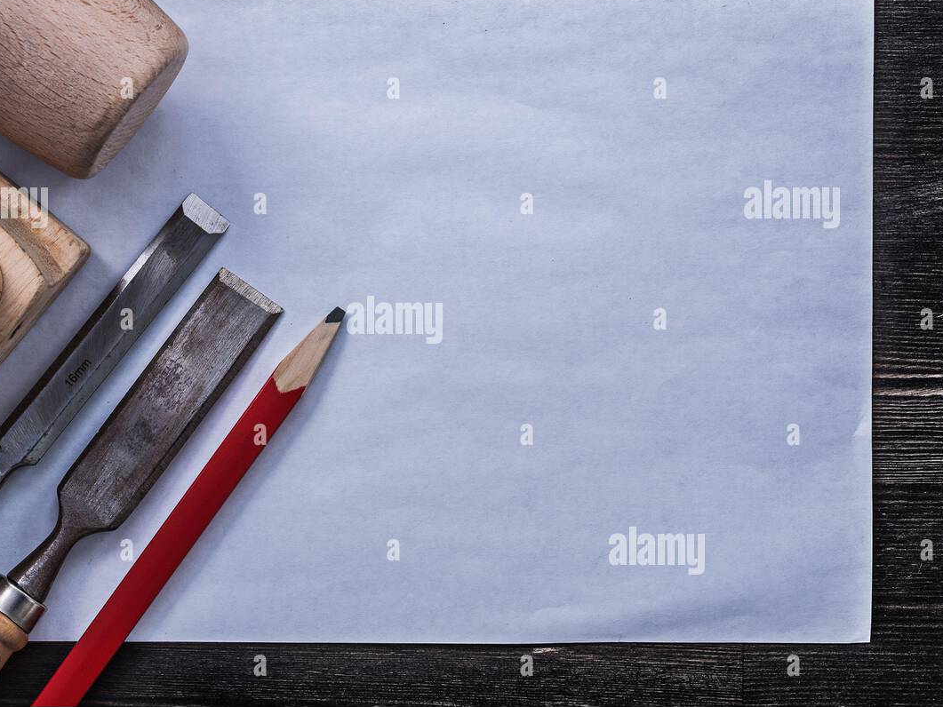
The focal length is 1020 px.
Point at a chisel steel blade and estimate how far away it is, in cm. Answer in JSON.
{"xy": [75, 374], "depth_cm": 32.0}
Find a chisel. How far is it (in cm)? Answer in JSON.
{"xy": [102, 485], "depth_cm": 31.9}
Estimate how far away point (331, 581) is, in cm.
32.7
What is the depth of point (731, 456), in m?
0.333
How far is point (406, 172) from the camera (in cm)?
33.0
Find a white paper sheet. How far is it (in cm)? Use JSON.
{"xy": [502, 312], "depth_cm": 33.1}
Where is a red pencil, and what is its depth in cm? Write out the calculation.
Pixel: (189, 517)
Opposite edges: (54, 704), (341, 309)
Span in pixels = √((341 - 54)² + (704 - 309)²) = 488 px
True span ≈ 15.2 cm
Distance from the camera = focal length × true span / span in pixels = 1020 × 15.2 / 488 = 31.8 cm
